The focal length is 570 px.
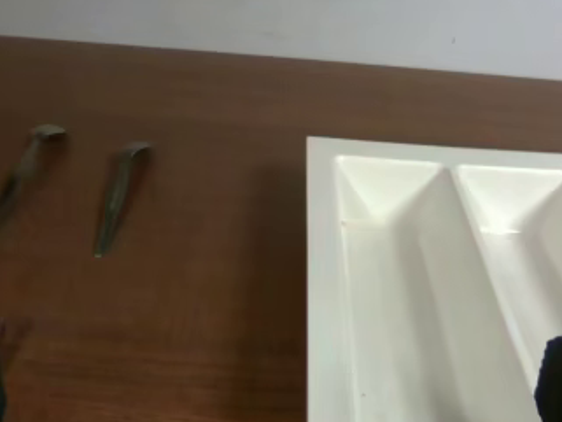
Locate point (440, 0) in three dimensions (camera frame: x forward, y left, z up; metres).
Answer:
(0.566, -0.162, 0.214)

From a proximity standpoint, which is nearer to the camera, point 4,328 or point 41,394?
point 41,394

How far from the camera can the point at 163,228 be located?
37.2 cm

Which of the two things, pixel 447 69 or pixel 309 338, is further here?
pixel 447 69

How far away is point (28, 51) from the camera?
58.6 centimetres

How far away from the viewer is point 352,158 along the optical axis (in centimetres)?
35.4

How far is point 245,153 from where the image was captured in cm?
45.0

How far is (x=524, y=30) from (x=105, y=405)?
53.2 centimetres

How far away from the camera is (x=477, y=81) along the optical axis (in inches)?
23.17

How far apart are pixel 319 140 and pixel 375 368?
14.4 centimetres

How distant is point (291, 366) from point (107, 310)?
0.346ft

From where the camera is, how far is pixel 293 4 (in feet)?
1.895

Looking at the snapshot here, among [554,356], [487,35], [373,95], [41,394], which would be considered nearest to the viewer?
[554,356]

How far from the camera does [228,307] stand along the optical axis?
323 mm

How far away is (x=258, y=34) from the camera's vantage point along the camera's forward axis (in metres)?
0.599

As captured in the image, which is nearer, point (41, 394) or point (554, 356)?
point (554, 356)

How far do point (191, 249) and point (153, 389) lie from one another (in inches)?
3.98

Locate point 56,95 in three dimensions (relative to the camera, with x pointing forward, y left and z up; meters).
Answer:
(0.510, 0.205, 0.106)

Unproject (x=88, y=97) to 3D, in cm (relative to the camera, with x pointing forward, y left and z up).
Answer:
(51.1, 17.6, 10.4)

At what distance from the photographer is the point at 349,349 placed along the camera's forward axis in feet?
0.772

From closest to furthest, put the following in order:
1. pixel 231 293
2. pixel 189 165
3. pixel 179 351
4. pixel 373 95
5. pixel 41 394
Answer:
pixel 41 394 < pixel 179 351 < pixel 231 293 < pixel 189 165 < pixel 373 95

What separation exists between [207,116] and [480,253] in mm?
280

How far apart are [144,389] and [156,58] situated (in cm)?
40.1
